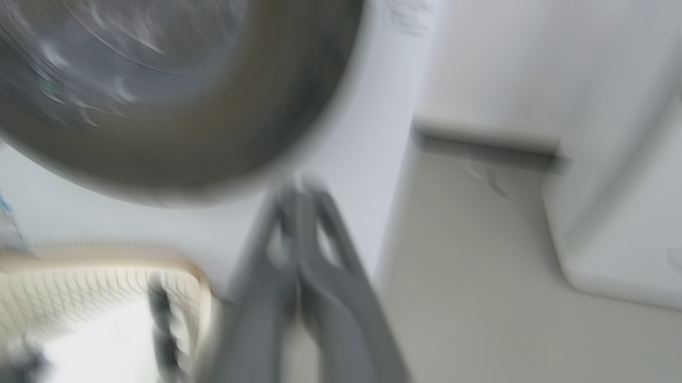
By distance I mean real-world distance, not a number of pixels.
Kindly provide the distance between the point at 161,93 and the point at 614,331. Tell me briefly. 0.721 meters or so.
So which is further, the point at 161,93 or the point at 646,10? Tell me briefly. The point at 646,10 is further away.
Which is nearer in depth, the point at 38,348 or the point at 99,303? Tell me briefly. The point at 38,348 is closest.
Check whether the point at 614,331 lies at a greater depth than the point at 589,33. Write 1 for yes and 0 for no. 0
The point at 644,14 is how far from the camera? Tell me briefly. 0.644 meters, roughly.
